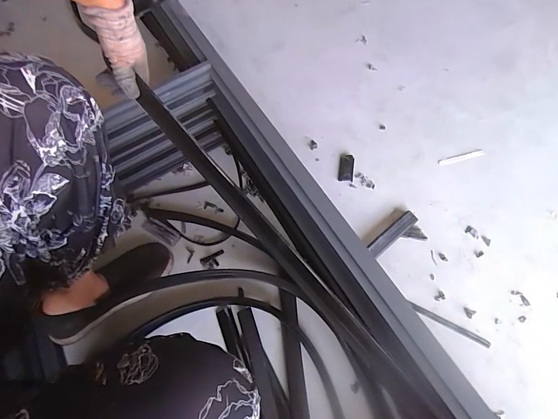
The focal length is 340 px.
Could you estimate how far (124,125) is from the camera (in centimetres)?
65.3

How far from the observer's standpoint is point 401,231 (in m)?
0.719

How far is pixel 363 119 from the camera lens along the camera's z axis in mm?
848

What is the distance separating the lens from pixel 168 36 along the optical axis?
80.2 centimetres

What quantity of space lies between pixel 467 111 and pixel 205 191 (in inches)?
26.18

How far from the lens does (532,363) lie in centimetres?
61.4

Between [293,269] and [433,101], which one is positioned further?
[433,101]

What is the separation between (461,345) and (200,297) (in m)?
0.507

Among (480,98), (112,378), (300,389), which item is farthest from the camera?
(480,98)

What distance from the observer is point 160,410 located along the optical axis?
23.5 cm

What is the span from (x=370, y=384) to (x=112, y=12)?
2.262 feet

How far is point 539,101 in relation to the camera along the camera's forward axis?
83.1 cm

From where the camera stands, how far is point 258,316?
669 mm

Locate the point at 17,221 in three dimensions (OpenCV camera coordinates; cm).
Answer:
(-26.0, 1.2, 34.0)

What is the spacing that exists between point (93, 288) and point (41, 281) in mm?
108

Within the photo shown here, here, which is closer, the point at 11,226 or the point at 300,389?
the point at 11,226

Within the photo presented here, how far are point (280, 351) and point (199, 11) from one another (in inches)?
41.52

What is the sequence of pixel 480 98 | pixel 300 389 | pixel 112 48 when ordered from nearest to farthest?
pixel 112 48, pixel 300 389, pixel 480 98

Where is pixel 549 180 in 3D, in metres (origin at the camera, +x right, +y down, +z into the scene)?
(0.599, -0.064, 0.750)

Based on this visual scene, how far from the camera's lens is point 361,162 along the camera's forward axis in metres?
0.800

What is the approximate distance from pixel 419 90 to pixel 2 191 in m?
0.880

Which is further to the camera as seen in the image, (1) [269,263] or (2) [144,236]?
(2) [144,236]

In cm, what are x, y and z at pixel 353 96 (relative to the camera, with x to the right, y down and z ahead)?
(19.5, -29.7, 88.6)
